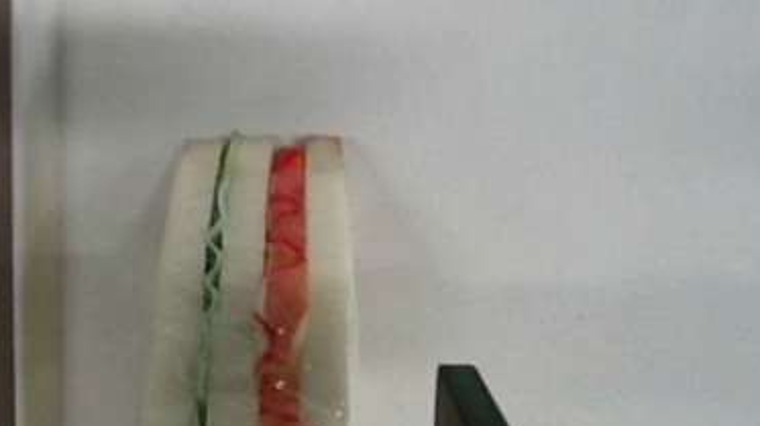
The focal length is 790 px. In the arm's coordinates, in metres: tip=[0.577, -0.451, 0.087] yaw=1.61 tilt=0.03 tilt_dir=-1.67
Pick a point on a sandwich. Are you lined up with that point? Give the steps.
Sandwich: pixel (245, 380)
Going straight down, the gripper lands at: (220, 325)
Offset right in the picture: about 0.007 m
Offset up in the picture: about -0.009 m
Picture right, in the arm's axes = (cos(yaw), sin(yaw)) = (cos(1.61), sin(1.61)) = (-0.039, 0.999)
Picture up, in the arm's axes = (-sin(yaw), cos(yaw)) = (-0.999, -0.039)
Move = offset right * picture right + offset up * picture up = 0.007 * (-0.039, 0.999) + (-0.009) * (-0.999, -0.039) = (0.009, 0.007) m
Target = tip + move = (0.577, -0.451) + (0.009, 0.007) = (0.586, -0.444) m
Distance to move = sqrt(0.009^2 + 0.007^2) = 0.011 m
Lined up (within 0.02 m)? 0.011 < 0.02, so yes
